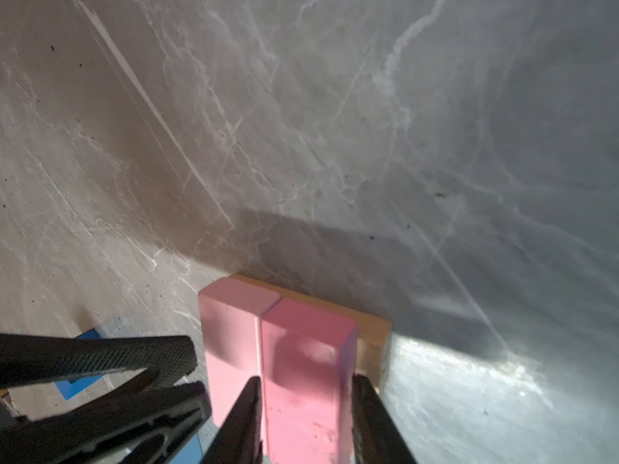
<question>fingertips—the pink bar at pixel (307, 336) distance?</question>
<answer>19 mm</answer>
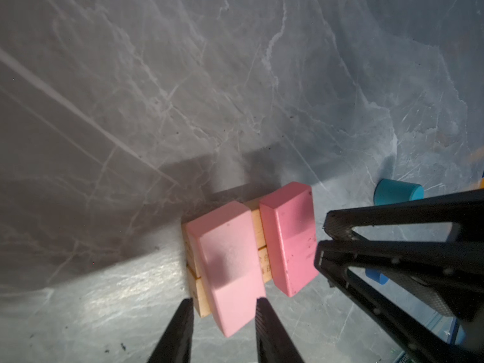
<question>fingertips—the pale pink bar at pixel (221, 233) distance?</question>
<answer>32 mm</answer>
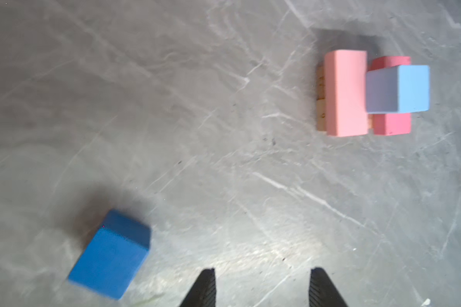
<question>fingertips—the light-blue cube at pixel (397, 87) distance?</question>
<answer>148 mm</answer>
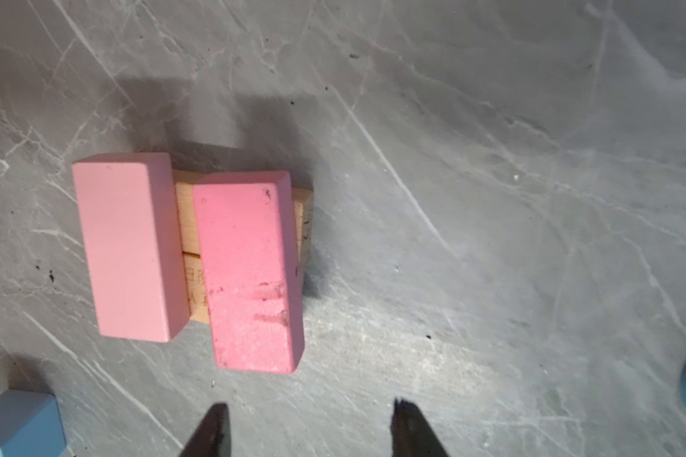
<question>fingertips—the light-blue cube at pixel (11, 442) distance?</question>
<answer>173 mm</answer>
